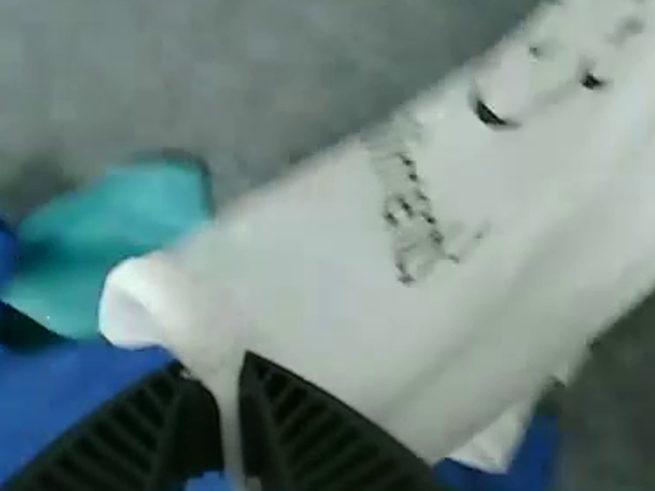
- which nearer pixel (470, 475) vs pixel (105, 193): Pixel (470, 475)
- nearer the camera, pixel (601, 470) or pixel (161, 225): Pixel (601, 470)
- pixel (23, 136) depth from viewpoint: 34.1 centimetres
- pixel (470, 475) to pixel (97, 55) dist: 23.1 centimetres
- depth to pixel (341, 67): 30.6 centimetres
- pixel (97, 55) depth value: 34.1 centimetres
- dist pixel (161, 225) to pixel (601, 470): 17.1 centimetres
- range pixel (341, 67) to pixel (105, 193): 10.3 centimetres
